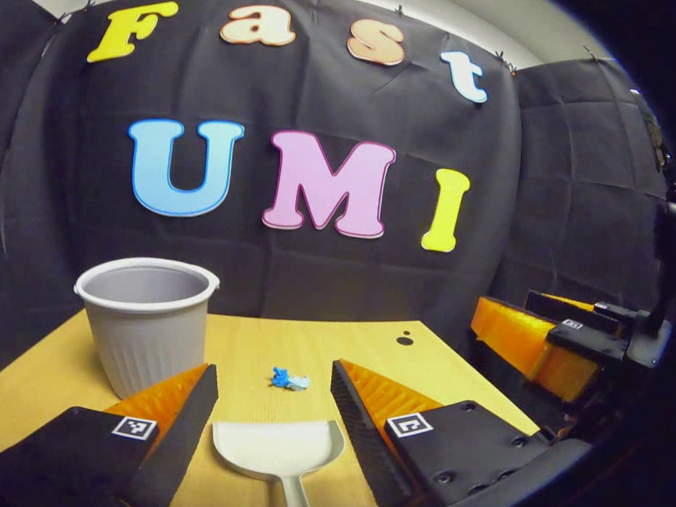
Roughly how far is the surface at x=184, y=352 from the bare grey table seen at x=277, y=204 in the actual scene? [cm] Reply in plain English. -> I don't see any bare grey table in this image.
Which is at less depth: the surface at x=404, y=278 or the surface at x=81, y=390? Reply in plain English. -> Of the surface at x=404, y=278 and the surface at x=81, y=390, the shallower in depth is the surface at x=81, y=390.
Give a pixel on the grey bin, and its distance along the optical axis in cm. -> x=146, y=322, 26.6 centimetres
Of the two, the white dustpan and the surface at x=45, y=166, which one is farther back? Reply in plain English. -> Comparing the surface at x=45, y=166 and the white dustpan, the more distant object is the surface at x=45, y=166.
